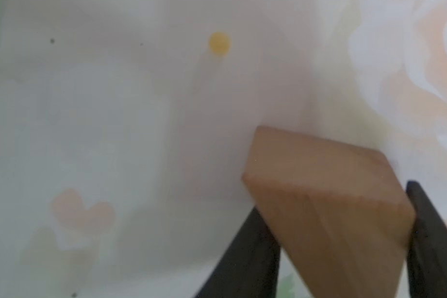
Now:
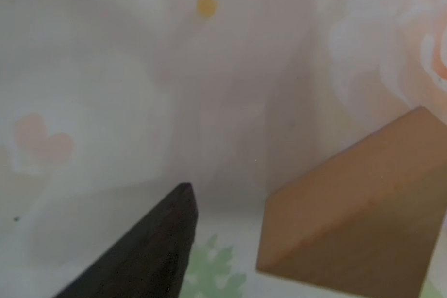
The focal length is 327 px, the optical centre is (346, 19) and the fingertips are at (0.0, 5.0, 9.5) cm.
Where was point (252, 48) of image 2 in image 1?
[272, 76]
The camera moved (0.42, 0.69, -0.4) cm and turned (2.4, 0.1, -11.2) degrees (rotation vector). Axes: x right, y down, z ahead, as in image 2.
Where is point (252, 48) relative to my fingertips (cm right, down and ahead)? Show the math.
Match in image 1: (272, 76)
Lens distortion: small, but non-square pixels can throw off triangulation
Estimated depth ~ 10.2 cm
Right of the camera = (x - centre x) * depth / focal length = (252 - 346) * 10.2 / 327 = -2.9 cm
Down from the camera = (y - centre y) * depth / focal length = (48 - 19) * 10.2 / 327 = 0.9 cm
Offset = (right, down, depth) - fingertips = (-2.9, 0.9, 10.2) - (0.0, 5.0, 9.5) = (-2.9, -4.1, 0.7) cm
Between the fingers? no
